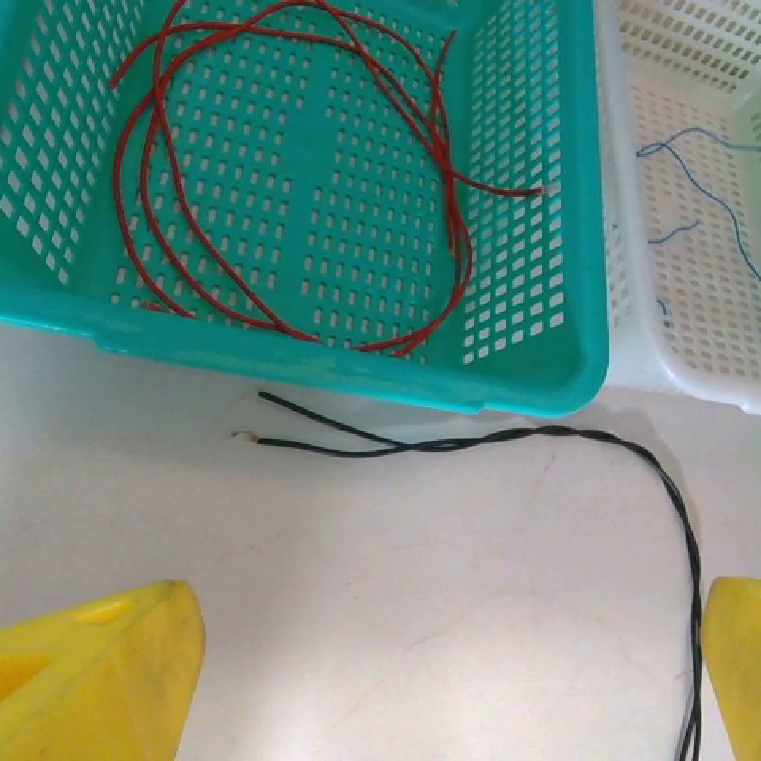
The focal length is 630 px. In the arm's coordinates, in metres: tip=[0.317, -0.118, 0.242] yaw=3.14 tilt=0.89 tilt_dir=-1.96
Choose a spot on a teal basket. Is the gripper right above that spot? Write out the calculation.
Teal basket: pixel (316, 189)
Going straight down, the gripper lands at: (248, 613)
Error right in the picture ≈ 0.017 m
Error up in the picture ≈ 0.232 m
Picture right, in the arm's axes = (cos(yaw), sin(yaw)) = (cos(3.14), sin(3.14)) = (-1.000, 0.002)
Picture up, in the arm's axes = (-sin(yaw), cos(yaw)) = (-0.002, -1.000)
Move = error right × picture right + error up × picture up = 0.017 × (-1.000, 0.002) + 0.232 × (-0.002, -1.000) = (-0.017, -0.232) m
Goal = tip + move = (0.317, -0.118) + (-0.017, -0.232) = (0.300, -0.350) m
Length of the move = √((-0.017)² + (-0.232)²) = 0.233 m
Lined up (within 0.02 m)? 0.233 ≥ 0.02, so no
